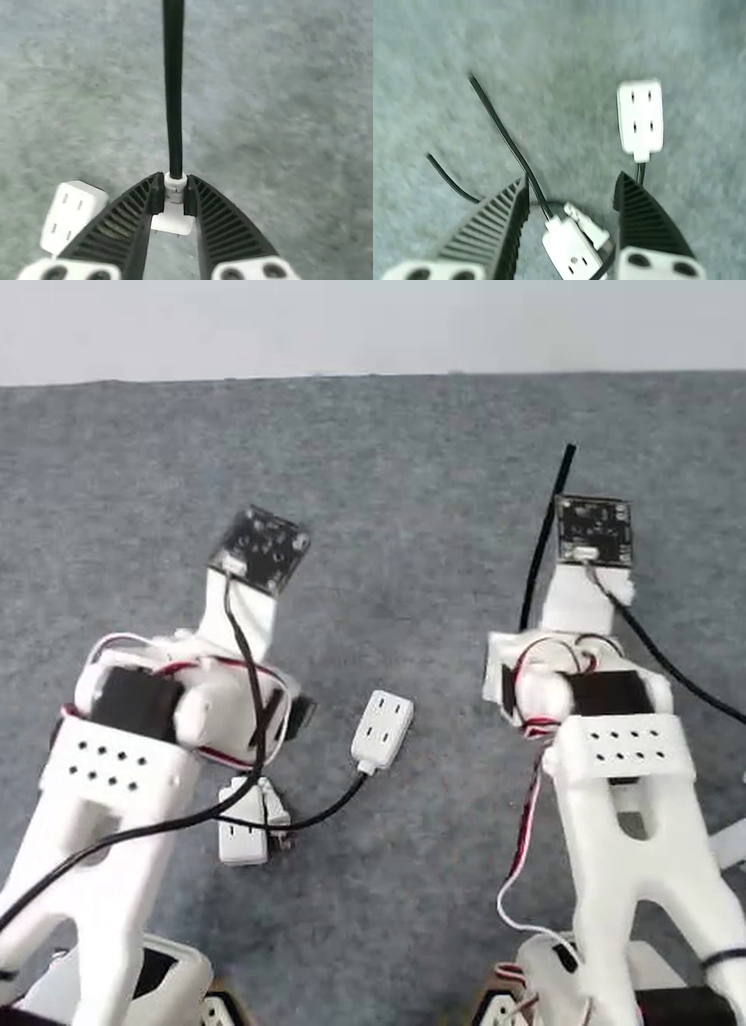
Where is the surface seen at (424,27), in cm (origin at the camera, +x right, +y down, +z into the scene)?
(-10.5, -9.0, 21.8)

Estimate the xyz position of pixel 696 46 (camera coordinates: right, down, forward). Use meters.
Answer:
(0.106, -0.067, 0.197)

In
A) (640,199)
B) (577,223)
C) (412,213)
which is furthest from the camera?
(412,213)

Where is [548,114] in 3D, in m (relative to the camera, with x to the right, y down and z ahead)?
(-0.004, -0.018, 0.208)

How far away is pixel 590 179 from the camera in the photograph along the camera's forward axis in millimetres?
205

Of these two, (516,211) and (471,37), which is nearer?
(516,211)

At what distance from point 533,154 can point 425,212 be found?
0.325 ft

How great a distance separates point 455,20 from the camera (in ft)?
0.704

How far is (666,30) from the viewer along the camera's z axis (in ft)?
0.652

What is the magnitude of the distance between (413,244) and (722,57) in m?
0.280

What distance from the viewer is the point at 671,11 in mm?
199

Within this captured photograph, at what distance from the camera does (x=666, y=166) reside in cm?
20.1

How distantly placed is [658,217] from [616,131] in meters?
0.121

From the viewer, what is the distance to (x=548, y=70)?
0.686 feet

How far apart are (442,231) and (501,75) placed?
0.133 meters

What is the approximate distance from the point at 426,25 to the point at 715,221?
27.4 cm

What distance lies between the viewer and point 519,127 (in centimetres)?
21.0

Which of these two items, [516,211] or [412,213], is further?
[412,213]

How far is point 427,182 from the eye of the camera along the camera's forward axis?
21.5 centimetres

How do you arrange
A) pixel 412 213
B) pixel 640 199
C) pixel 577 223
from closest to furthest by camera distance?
1. pixel 640 199
2. pixel 577 223
3. pixel 412 213

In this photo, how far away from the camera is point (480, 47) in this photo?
21.4cm

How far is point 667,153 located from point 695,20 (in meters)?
0.101
